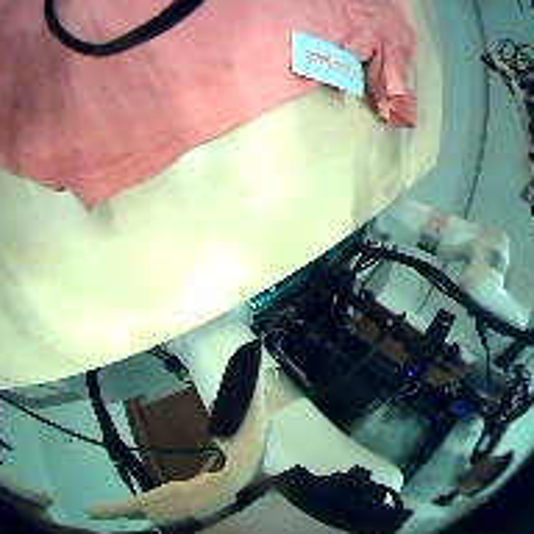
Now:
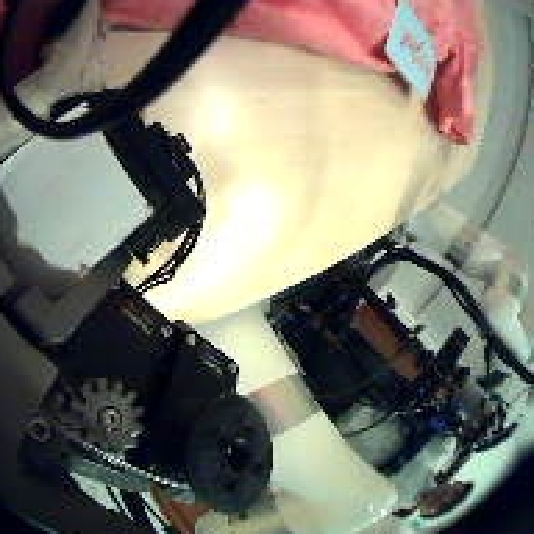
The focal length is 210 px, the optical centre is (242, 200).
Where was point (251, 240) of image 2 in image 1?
[213, 251]
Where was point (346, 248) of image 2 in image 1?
[307, 253]
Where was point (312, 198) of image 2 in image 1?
[257, 213]
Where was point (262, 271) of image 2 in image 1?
[230, 277]
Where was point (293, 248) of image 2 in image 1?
[252, 256]
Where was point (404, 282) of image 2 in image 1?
[401, 282]
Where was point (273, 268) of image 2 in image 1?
[239, 274]
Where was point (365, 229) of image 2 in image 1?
[321, 233]
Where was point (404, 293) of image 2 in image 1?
[403, 293]
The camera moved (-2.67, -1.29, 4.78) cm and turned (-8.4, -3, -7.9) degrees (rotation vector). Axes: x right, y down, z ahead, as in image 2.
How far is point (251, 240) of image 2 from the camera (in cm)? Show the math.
Same point in image 1: (213, 251)
Lens distortion: small
With the camera's turn undone = (213, 251) rotated by (8.4, 3, 7.9) degrees = (220, 216)
Parallax in x = 220 - 251 = -31 px
Pixels from centre = 220 - 242 = -22 px
Depth = (focal length * move right - pixels from centre * move ahead) / parallax = (210 * (-2.67) - (-22) * 4.78) / (-31) = (-560.7 - (-105.16)) / (-31) = -455.54 / (-31) = 14.7 cm
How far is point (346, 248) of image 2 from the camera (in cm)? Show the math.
Same point in image 1: (307, 253)
Lens distortion: too large to triangulate
Depth by eye: about 22.1 cm
